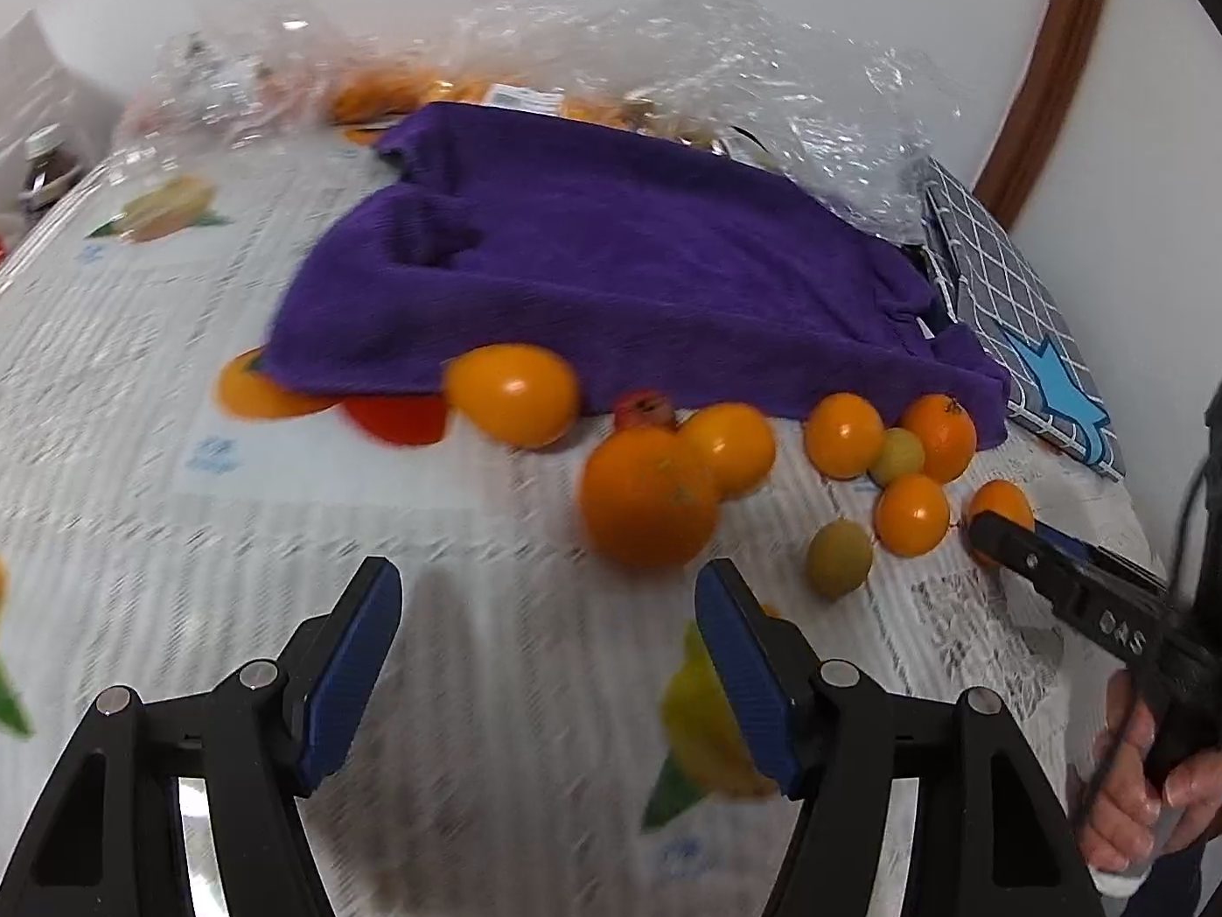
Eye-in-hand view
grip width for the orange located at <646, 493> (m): 0.039
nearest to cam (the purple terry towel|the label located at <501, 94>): purple terry towel
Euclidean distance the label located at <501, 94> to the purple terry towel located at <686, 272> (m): 0.220
